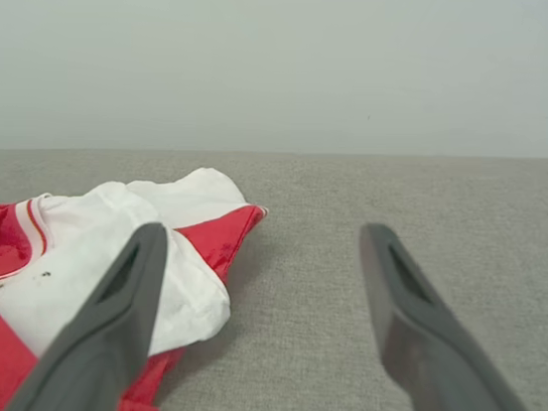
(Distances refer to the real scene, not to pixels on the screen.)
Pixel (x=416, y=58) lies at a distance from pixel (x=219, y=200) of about 33.1 centimetres.
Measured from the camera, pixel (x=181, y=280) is 25.5 centimetres away.
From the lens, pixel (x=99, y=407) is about 6.9 centimetres away.
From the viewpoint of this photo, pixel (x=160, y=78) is 60.5 centimetres away.
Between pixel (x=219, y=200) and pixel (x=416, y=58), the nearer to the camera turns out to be pixel (x=219, y=200).
